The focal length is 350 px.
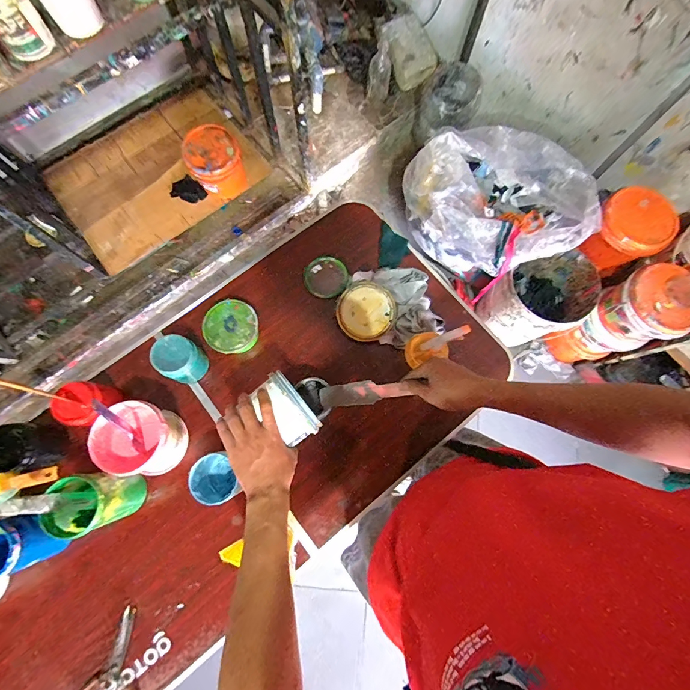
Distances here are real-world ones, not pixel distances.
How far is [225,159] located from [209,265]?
411 millimetres

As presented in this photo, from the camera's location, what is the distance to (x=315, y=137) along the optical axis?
4.952 feet

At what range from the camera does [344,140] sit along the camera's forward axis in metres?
1.587

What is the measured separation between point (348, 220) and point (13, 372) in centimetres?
136.6

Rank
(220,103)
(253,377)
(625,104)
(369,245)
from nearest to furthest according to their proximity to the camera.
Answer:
(253,377), (369,245), (625,104), (220,103)

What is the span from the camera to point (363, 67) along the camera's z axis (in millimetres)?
1576

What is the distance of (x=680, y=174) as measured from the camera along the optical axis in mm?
1017

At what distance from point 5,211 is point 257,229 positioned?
78.4 centimetres

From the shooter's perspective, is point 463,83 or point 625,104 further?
point 463,83

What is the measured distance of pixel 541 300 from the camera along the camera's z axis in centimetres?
131.3

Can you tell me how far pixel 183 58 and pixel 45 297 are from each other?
1180mm

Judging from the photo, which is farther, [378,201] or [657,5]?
[378,201]

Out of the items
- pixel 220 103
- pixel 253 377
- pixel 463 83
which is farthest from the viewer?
pixel 220 103

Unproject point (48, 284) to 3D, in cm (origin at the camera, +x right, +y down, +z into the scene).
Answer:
(-120.9, -24.7, 145.0)

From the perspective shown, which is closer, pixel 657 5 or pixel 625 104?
pixel 657 5

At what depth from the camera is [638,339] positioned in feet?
3.667

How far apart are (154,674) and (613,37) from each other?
181.9 cm

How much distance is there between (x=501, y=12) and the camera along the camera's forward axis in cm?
122.4

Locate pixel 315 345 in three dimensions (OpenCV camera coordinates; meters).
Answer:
(-0.066, 0.002, 0.807)

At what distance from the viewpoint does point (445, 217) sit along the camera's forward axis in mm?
1200

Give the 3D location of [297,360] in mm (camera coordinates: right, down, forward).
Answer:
(-107, 36, 798)

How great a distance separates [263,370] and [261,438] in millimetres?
285

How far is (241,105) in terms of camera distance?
1.484 meters
